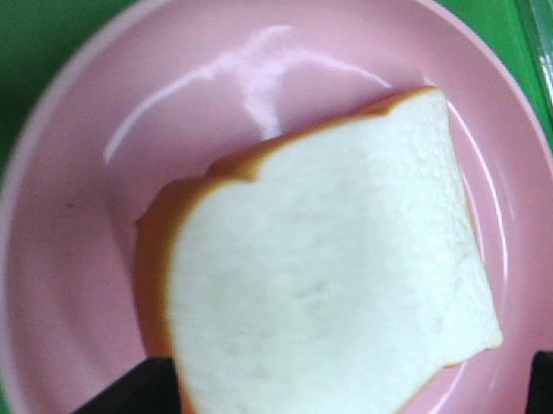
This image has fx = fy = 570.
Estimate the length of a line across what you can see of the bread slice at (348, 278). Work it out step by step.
True span ≈ 13.1 cm
Opposite edges: (148, 350), (473, 235)
Apparent span = √((473 - 148)² + (350 - 235)²) = 345 px
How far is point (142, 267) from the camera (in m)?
0.177
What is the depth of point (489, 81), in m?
0.228
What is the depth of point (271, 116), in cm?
20.3
